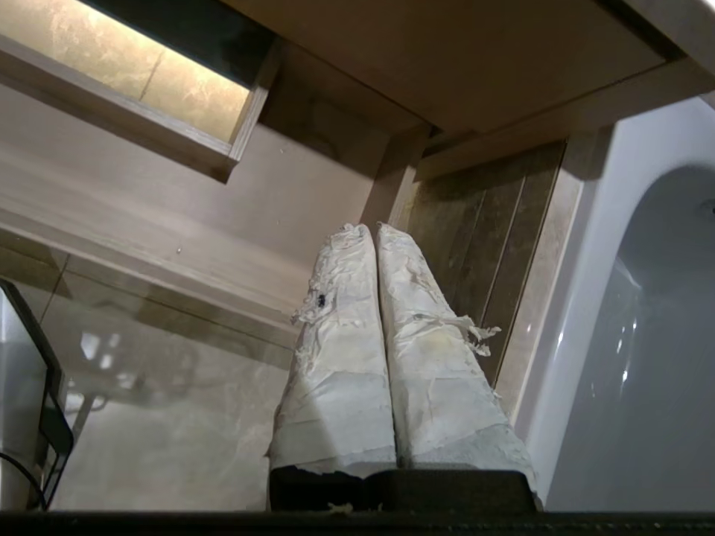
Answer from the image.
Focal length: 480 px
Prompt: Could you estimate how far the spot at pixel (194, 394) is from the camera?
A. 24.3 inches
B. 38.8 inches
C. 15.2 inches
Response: B.

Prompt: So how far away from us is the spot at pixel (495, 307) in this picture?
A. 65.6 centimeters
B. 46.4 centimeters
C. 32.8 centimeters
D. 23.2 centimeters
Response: A.

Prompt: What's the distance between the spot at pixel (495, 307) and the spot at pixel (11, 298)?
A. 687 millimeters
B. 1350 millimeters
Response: A.

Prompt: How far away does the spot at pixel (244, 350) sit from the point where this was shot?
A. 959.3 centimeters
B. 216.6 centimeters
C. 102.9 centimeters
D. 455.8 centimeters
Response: C.

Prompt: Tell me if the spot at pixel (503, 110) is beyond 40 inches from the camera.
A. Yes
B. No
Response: B.

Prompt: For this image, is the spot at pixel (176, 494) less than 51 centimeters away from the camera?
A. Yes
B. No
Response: B.

